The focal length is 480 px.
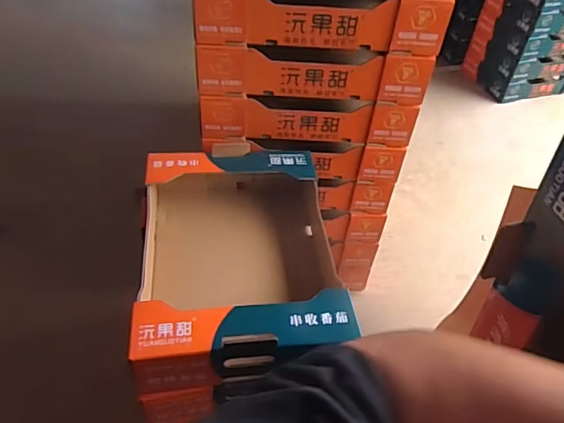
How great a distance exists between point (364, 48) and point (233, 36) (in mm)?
209

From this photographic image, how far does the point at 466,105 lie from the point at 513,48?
10.27 inches

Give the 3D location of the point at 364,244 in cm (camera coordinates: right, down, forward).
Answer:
(18.9, 7.6, 109.9)

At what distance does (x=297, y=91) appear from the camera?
82.1 cm

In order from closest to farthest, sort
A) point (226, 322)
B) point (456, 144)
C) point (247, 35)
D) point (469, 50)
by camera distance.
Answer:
1. point (226, 322)
2. point (247, 35)
3. point (456, 144)
4. point (469, 50)

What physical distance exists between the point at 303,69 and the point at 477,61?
145.8cm

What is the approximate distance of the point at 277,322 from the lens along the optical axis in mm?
616

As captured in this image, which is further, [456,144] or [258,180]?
[456,144]

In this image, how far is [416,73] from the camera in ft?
2.60

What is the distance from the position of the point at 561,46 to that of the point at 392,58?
1.48 meters

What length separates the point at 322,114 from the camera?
2.834 feet

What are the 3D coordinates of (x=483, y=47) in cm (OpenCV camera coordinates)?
(81.2, -66.0, 191.8)

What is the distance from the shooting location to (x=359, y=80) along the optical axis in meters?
0.81

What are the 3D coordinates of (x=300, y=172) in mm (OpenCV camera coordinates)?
(33, -67, 832)

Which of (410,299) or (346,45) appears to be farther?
(410,299)

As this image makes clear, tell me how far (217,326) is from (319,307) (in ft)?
0.45

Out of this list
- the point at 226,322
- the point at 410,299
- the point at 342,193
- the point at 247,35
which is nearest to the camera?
the point at 226,322

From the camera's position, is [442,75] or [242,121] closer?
[242,121]

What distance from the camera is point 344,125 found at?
877mm

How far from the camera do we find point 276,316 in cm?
62.1

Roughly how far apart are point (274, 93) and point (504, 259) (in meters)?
0.53

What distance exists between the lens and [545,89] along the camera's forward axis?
76.29 inches

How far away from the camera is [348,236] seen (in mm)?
1074
